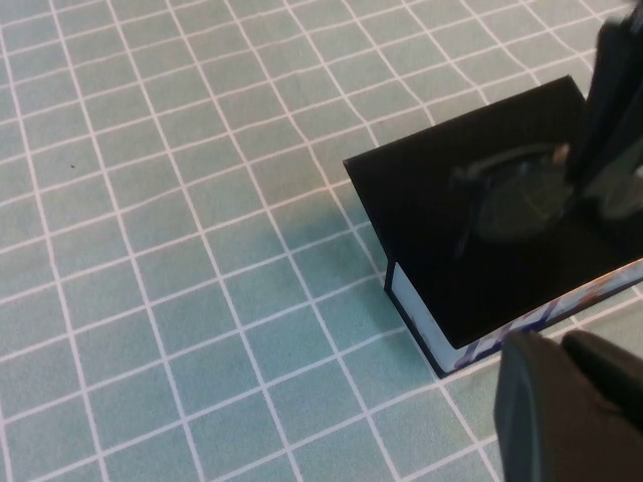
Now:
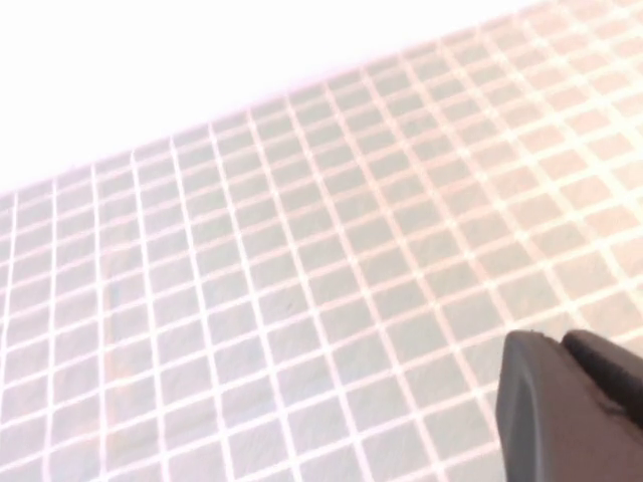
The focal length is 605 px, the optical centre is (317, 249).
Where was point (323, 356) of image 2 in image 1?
[113, 220]
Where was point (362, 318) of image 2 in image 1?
[162, 179]
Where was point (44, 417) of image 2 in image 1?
out of view
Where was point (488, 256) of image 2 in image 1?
[307, 115]
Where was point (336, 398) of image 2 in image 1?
[125, 263]
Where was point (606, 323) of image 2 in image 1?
hidden
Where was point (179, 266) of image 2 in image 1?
out of view
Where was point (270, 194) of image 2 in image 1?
[57, 40]
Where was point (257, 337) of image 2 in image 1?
[32, 201]
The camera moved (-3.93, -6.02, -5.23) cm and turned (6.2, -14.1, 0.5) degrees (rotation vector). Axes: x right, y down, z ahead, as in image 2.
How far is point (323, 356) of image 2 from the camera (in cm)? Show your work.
Match in image 1: (113, 220)
Lens distortion: small
With the camera's turn undone = (113, 220) rotated by (-6.2, 14.1, -0.5) degrees = (269, 287)
Disparity in y = 287 - 356 = -69 px
Pixels from centre = 287 - 249 = 38 px
Depth = (focal length * move down - pixels from centre * move ahead) / disparity = (605 * (-6.02) - 38 * (-5.23)) / (-69) = (-3642.1 - (-198.74)) / (-69) = -3443.36 / (-69) = 49.9 cm
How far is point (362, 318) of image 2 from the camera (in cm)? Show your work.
Match in image 1: (162, 179)
Lens distortion: small
With the camera's turn undone = (162, 179) rotated by (-6.2, 14.1, -0.5) degrees = (314, 247)
Disparity in y = 247 - 318 = -71 px
Pixels from centre = 247 - 249 = -2 px
Depth = (focal length * move down - pixels from centre * move ahead) / disparity = (605 * (-6.02) - (-2) * (-5.23)) / (-71) = (-3642.1 - 10.46) / (-71) = -3652.56 / (-71) = 51.4 cm
